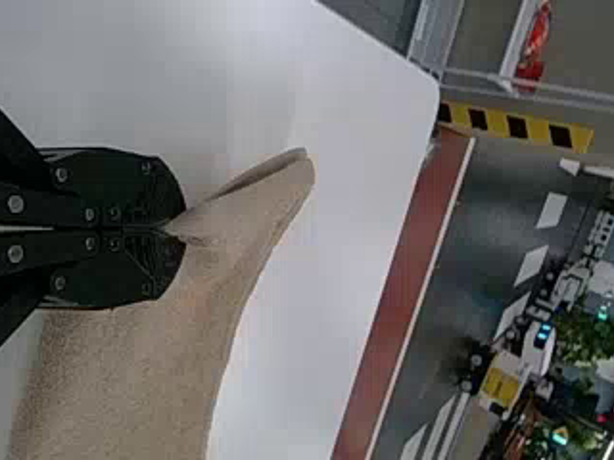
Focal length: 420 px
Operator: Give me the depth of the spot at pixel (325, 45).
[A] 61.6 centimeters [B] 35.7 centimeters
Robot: [B] 35.7 centimeters
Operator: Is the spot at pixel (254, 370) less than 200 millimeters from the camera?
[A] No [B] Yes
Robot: [A] No
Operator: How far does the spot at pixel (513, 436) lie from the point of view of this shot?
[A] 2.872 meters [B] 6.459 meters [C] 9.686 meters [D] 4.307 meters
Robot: [C] 9.686 meters
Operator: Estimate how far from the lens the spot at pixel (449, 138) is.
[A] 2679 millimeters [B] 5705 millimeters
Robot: [A] 2679 millimeters
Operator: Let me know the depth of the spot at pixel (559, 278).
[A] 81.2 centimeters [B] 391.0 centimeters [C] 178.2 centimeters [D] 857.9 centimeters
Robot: [D] 857.9 centimeters
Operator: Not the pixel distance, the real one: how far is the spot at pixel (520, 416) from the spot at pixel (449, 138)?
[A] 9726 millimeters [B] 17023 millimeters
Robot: [A] 9726 millimeters
